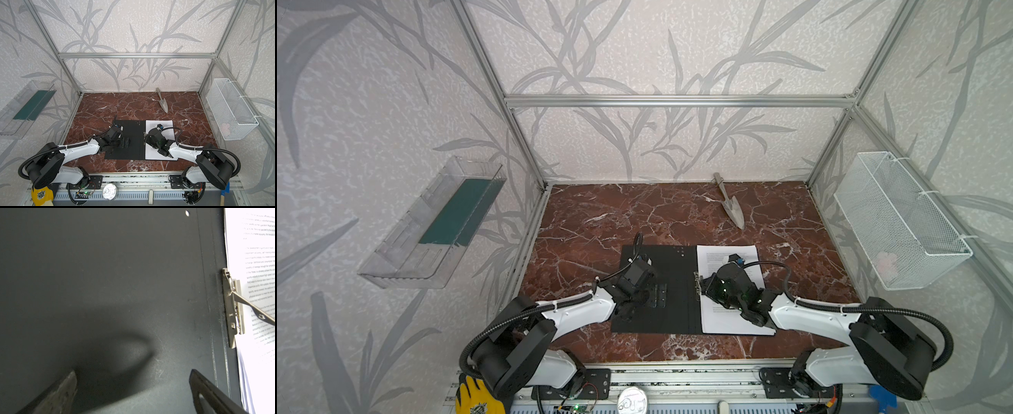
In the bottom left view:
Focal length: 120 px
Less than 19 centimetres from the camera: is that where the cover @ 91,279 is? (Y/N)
Y
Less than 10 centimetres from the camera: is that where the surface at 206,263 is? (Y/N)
N
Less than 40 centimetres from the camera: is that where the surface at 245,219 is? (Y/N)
Y
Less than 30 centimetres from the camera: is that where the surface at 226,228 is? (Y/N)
Y
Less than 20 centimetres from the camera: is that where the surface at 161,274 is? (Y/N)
Y
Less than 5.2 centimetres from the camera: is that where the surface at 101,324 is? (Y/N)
N
